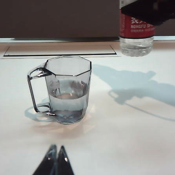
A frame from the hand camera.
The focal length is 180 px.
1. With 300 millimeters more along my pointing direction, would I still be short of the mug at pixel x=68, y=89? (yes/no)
No
